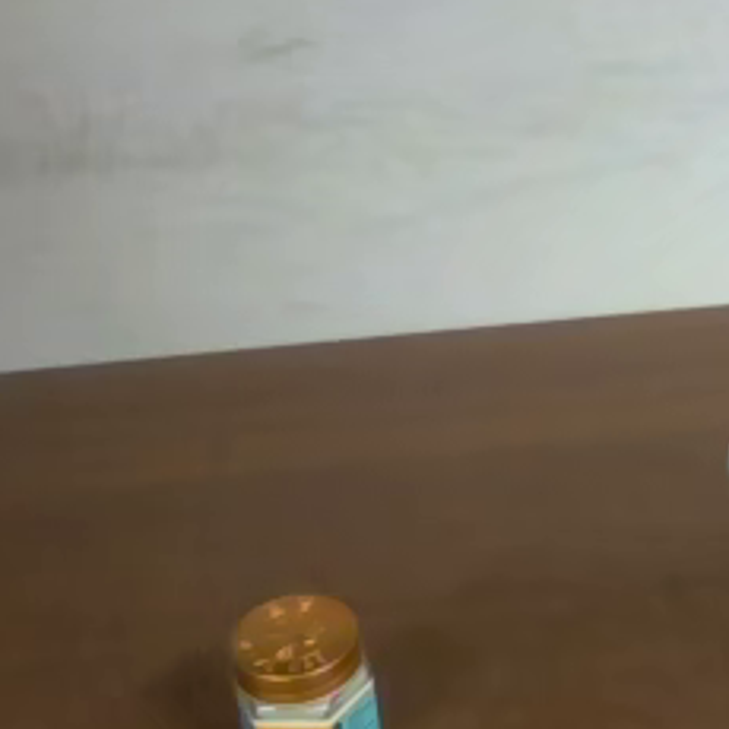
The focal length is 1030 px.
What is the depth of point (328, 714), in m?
0.297
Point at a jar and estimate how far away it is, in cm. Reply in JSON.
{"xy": [296, 648], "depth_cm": 29.7}
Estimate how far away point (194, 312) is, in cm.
61.0
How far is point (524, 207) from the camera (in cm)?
59.4
